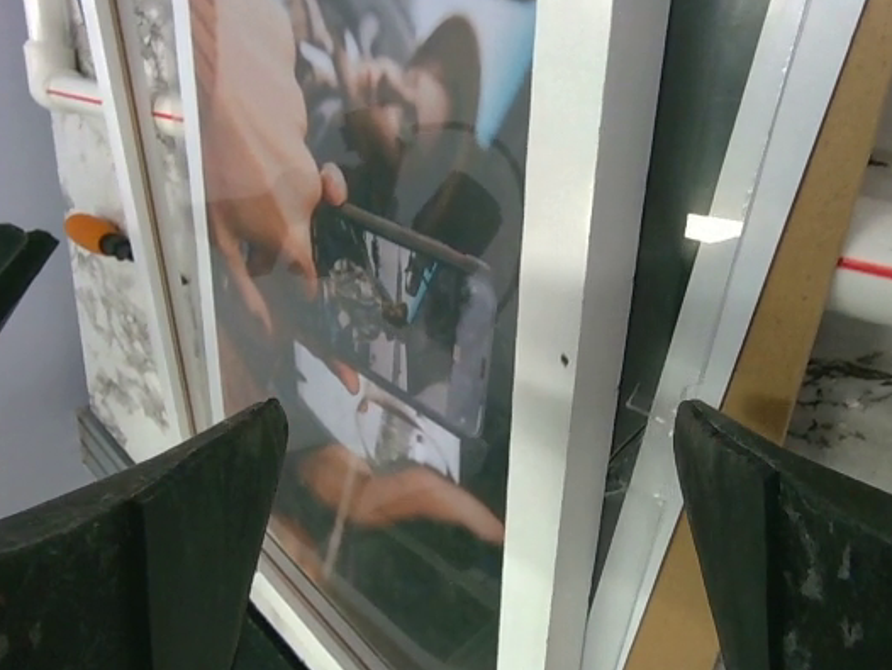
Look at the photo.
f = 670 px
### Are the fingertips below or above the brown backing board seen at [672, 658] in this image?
Above.

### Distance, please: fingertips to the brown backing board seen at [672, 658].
0.105 metres.

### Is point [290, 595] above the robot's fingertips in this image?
No.

